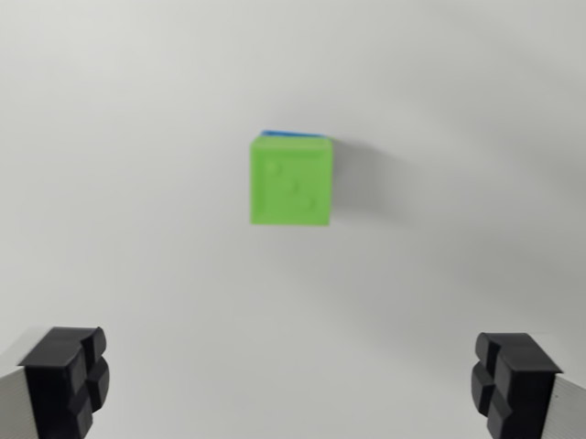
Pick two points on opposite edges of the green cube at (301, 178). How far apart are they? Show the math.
Actual size ≈ 5.2 cm
Edges: (251, 178), (330, 178)
Apparent size = 330 - 251 = 79 px
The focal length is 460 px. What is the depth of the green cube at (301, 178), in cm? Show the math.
Depth = focal length × actual size / apparent size = 460 × 5.2 / 79 = 30.3 cm
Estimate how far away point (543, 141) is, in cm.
39.9
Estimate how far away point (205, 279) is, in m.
0.431
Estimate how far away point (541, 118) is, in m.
0.394
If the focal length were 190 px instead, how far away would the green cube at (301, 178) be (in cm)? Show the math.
Depth = focal length × actual size / apparent size = 190 × 5.2 / 79 = 12.5 cm
